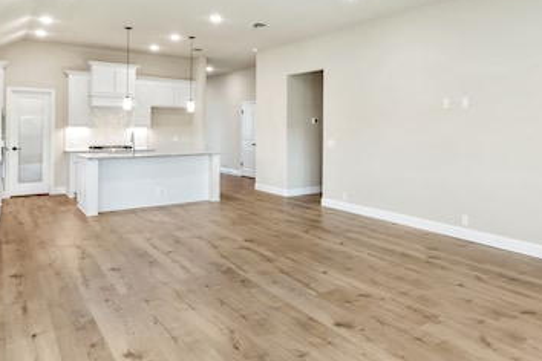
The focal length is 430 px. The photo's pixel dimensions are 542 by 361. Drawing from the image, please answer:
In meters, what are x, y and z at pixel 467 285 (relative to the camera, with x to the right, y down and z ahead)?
(1.70, 0.90, 3.62)

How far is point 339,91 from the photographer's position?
687 centimetres

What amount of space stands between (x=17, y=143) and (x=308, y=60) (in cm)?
570

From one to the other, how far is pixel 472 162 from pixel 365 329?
8.97ft

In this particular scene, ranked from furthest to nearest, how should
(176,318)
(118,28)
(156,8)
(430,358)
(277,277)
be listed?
(118,28) → (156,8) → (277,277) → (176,318) → (430,358)

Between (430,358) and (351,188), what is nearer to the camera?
(430,358)

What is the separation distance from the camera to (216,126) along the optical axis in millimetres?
13132

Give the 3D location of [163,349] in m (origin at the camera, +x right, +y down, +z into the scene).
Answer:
(-0.61, 1.00, 2.98)

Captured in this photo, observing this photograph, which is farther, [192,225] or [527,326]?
[192,225]

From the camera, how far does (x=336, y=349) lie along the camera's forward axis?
2797mm

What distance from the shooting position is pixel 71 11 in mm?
6487

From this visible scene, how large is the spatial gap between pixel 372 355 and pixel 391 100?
4.01 metres

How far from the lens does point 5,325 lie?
353cm

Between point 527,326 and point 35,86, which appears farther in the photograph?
point 35,86

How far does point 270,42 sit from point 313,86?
1302 millimetres

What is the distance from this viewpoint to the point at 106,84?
366 inches

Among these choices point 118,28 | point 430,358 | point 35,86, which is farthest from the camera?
point 35,86

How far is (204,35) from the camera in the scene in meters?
7.71

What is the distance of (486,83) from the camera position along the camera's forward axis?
4501 millimetres

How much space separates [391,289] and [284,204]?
416 cm

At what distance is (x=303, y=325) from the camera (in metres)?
3.16

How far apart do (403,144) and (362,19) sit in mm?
1967

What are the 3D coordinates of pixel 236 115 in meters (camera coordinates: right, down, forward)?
(-0.86, -1.83, 12.20)
